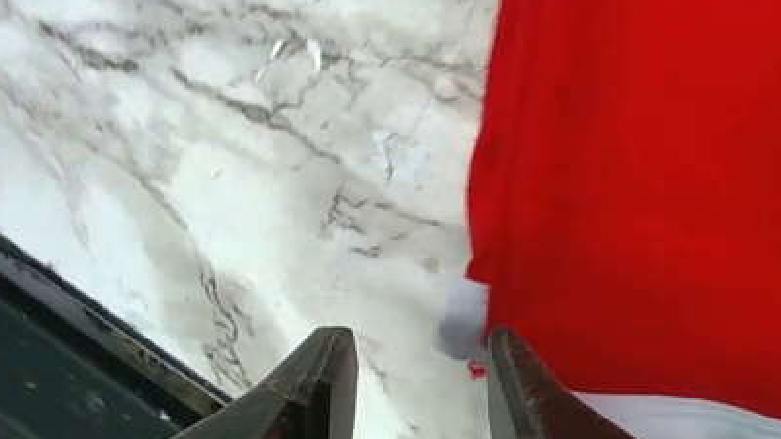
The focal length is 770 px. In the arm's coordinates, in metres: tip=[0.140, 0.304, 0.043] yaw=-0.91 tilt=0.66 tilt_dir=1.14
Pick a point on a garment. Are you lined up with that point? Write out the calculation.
Garment: at (768, 188)
Where the gripper would land if it went straight down: (471, 294)
Offset right in the picture: about 0.061 m
Offset up in the picture: about 0.030 m
Picture right, in the arm's axes = (cos(yaw), sin(yaw)) = (cos(-0.91), sin(-0.91)) = (0.614, -0.790)
Picture up, in the arm's axes = (-sin(yaw), cos(yaw)) = (0.790, 0.614)
Move = offset right * picture right + offset up * picture up = 0.061 * (0.614, -0.790) + 0.030 * (0.790, 0.614) = (0.061, -0.030) m
Goal = tip + move = (0.140, 0.304) + (0.061, -0.030) = (0.201, 0.274) m
Distance to move = sqrt(0.061^2 + (-0.030)^2) = 0.068 m
Lined up (within 0.02 m)? 0.068 >= 0.02, so no
